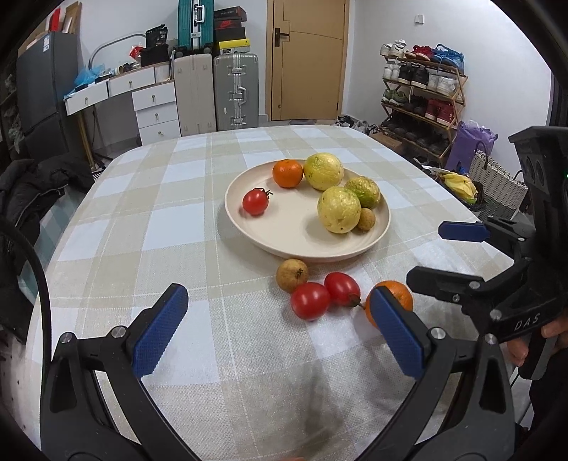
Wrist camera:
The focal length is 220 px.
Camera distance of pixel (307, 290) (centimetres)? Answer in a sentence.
The camera sees pixel (307, 290) at a depth of 18.5 centimetres.
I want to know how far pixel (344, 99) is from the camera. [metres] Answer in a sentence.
Pixel (344, 99) has a depth from the camera of 3.091 metres.
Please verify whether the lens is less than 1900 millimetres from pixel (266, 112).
no
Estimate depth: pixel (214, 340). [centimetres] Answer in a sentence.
Pixel (214, 340) sits 17.2 centimetres from the camera.
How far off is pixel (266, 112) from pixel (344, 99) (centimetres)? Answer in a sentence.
The direct distance between pixel (344, 99) and pixel (266, 112) works out to 134.7 centimetres.
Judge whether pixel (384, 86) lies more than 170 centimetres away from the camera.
yes
